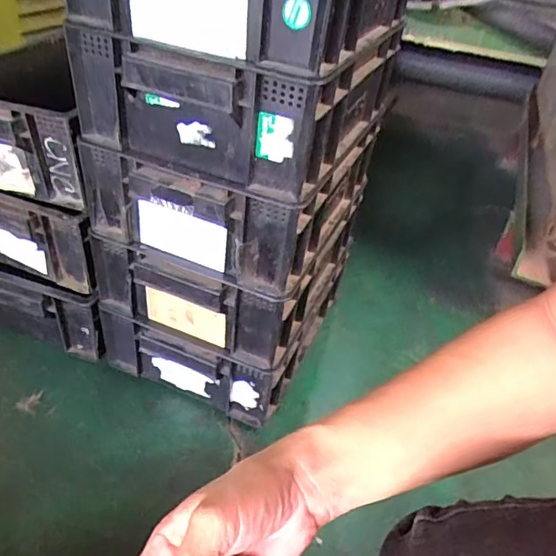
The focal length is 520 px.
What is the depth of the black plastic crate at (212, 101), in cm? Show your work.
Edge pixels: (74, 93), (387, 89)
Real size ~ 33.0 cm
Size in pixels = sqrt((387 - 74)**2 + (93 - 89)**2) = 313 px
Depth = focal length * real size / size in pixels = 520 * 33.0 / 313 = 54.8 cm
